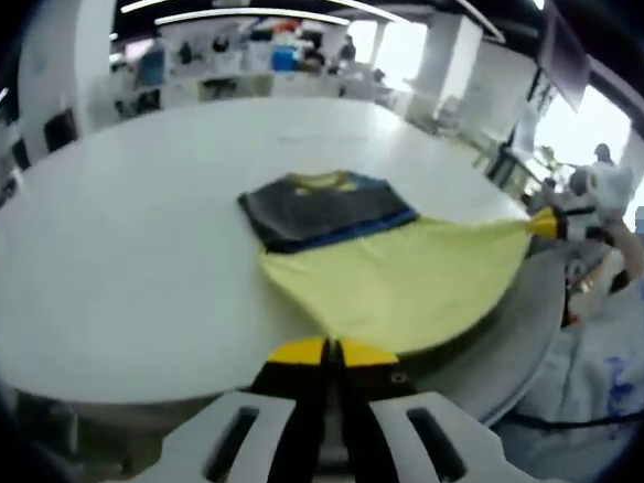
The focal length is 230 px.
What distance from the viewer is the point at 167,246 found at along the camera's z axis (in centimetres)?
31.8

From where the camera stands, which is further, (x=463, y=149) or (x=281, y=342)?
(x=463, y=149)

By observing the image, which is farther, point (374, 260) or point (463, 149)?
point (463, 149)

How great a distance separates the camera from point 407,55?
3453 millimetres

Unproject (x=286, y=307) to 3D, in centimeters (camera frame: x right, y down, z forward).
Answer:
(-4.5, 8.2, 28.5)

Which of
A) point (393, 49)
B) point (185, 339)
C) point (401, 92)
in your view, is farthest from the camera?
point (393, 49)

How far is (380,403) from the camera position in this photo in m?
0.06

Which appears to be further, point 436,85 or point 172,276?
point 436,85

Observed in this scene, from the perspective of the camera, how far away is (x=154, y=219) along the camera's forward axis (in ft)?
1.15

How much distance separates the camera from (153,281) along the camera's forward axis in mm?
271

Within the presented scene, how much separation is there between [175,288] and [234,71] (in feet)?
7.92

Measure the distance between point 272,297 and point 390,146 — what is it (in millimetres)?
665

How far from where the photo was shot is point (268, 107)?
0.87m

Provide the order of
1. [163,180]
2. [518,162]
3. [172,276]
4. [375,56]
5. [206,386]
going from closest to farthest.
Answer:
1. [206,386]
2. [172,276]
3. [163,180]
4. [518,162]
5. [375,56]

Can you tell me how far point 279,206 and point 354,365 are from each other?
0.35 m

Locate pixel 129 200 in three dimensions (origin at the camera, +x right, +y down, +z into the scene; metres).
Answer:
(-0.414, -0.087, 0.372)

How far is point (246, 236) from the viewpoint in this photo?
35.8 cm

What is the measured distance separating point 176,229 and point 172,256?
5.9 cm

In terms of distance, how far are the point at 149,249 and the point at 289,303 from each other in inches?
9.76

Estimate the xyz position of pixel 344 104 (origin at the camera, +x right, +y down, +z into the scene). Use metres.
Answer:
(0.114, -0.723, 1.085)

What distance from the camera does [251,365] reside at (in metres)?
0.23

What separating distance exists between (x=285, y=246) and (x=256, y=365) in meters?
0.17

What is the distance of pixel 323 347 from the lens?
0.328 feet
